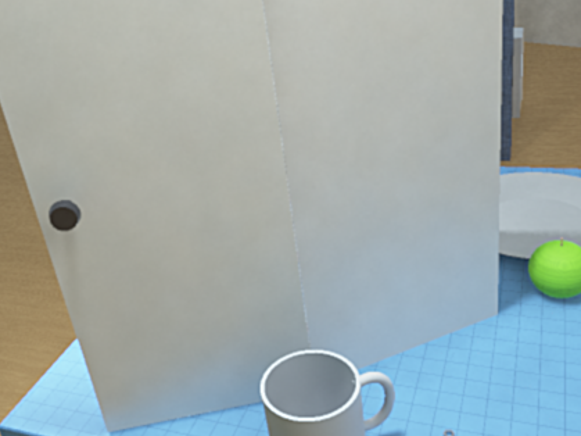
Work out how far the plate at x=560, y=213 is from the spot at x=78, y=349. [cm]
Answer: 69.8 centimetres
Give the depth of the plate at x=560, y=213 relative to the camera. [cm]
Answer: 100.8 centimetres
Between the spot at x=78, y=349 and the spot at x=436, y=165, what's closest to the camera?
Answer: the spot at x=436, y=165
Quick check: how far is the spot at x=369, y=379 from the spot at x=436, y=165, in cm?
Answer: 22.4 centimetres
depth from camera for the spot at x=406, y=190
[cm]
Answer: 70.1 centimetres
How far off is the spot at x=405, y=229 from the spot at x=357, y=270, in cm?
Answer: 6.6 centimetres
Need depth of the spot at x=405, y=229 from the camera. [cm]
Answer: 72.2 centimetres
